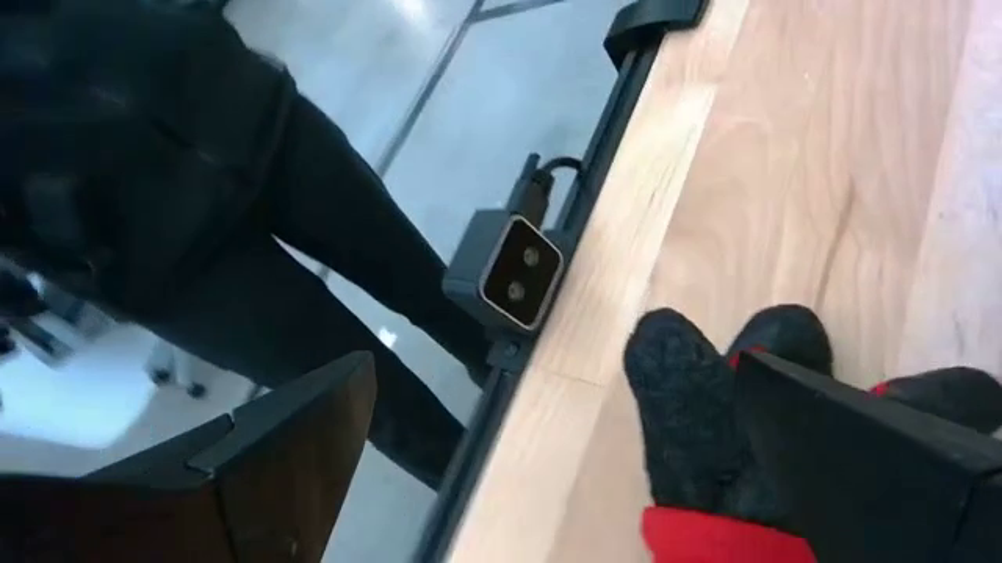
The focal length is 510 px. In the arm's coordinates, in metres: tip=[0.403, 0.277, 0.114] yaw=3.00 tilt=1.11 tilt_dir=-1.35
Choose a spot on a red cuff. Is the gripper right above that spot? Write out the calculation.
Red cuff: pixel (691, 537)
Going straight down, the gripper lands at: (652, 445)
Offset right in the image ~ 0.007 m
Offset up in the image ~ -0.025 m
Image right, in the arm's axes = (cos(yaw), sin(yaw)) = (cos(3.00), sin(3.00)) = (-0.990, 0.141)
Image up, in the arm's axes = (-sin(yaw), cos(yaw)) = (-0.141, -0.990)
Move = offset right * image right + offset up * image up = 0.007 * (-0.990, 0.141) + (-0.025) * (-0.141, -0.990) = (-0.003, 0.026) m
Goal = tip + move = (0.403, 0.277) + (-0.003, 0.026) = (0.400, 0.303) m
Length of the move = sqrt((-0.003)**2 + 0.026**2) = 0.026 m
Lined up (within 0.02 m)? 0.026 >= 0.02, so no
